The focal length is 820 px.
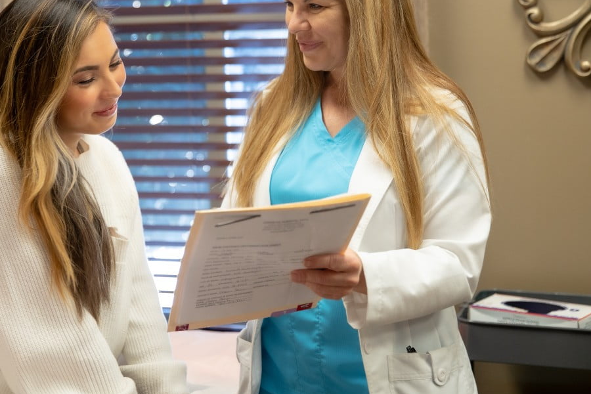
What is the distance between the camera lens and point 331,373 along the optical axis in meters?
1.57

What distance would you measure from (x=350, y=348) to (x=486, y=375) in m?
1.28

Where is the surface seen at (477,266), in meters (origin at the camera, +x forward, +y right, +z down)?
(1.53, 0.33, 0.13)

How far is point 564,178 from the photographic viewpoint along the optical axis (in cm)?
257

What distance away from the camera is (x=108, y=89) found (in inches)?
58.5

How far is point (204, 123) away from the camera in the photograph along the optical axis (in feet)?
9.84

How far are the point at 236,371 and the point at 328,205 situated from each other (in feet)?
4.75

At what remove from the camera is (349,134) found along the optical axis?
1630mm

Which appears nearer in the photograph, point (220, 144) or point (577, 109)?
point (577, 109)

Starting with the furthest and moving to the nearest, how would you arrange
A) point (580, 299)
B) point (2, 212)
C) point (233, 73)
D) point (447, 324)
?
point (233, 73) > point (580, 299) > point (447, 324) > point (2, 212)

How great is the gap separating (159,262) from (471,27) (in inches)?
55.5

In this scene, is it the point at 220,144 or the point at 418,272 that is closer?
the point at 418,272

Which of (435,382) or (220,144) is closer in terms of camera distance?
(435,382)

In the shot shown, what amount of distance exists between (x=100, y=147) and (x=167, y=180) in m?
1.36

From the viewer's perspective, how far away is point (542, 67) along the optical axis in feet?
8.28

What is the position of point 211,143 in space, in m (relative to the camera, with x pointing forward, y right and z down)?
(3.00, -0.31, -0.20)

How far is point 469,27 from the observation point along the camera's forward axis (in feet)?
8.47

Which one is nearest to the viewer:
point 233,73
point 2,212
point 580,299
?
point 2,212

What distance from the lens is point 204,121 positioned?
3.00 meters

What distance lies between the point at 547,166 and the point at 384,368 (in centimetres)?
131

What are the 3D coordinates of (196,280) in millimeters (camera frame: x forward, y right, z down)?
(1274, -155, 130)

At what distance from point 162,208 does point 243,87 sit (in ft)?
1.81

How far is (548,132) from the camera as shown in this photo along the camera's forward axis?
256 cm
